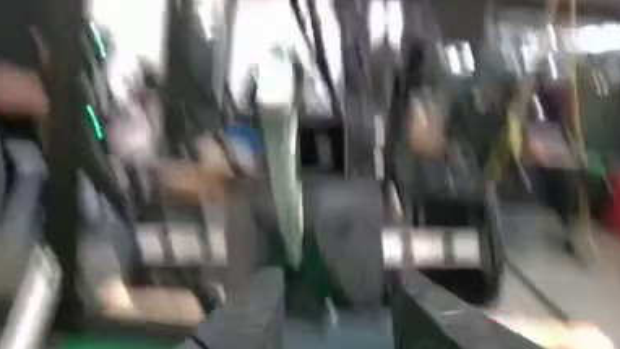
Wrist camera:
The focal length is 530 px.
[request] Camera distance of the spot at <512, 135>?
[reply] Depth: 437.4 cm.
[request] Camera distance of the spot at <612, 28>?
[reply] Depth: 437.8 cm.
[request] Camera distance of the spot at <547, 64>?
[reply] Depth: 437.8 cm.
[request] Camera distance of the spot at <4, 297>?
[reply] Depth: 65.3 cm.
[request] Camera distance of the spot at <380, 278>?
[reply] Depth: 23.8 cm.
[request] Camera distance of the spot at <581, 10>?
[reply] Depth: 434.5 cm.
